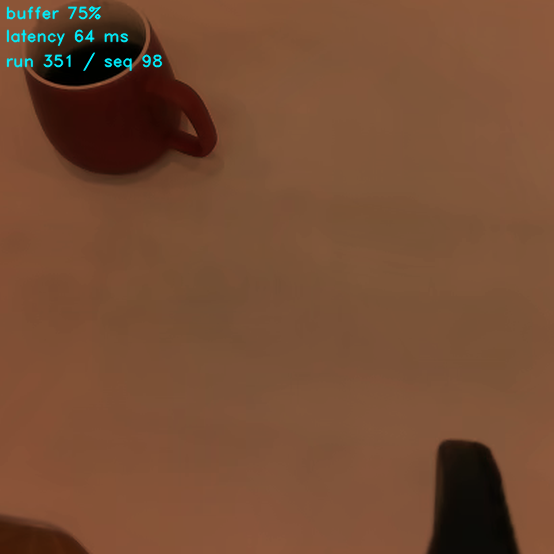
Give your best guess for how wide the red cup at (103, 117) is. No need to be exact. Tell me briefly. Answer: My estimate is 97 mm.
